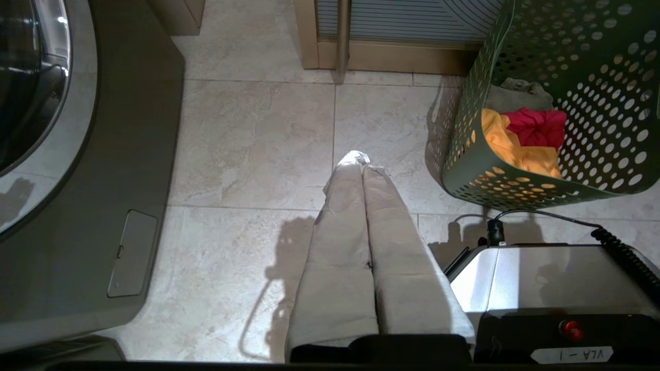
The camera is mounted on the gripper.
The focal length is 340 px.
### For this image, determine the depth of point x=605, y=322. A rough figure will do.
The camera sees point x=605, y=322 at a depth of 49 cm.

### Depth estimate for point x=100, y=301, please. A rough figure will do.
Point x=100, y=301 is at a depth of 62 cm.

### Which is more close to camera, point x=405, y=50 or point x=615, y=302?
Of point x=405, y=50 and point x=615, y=302, nearest the camera position is point x=615, y=302.

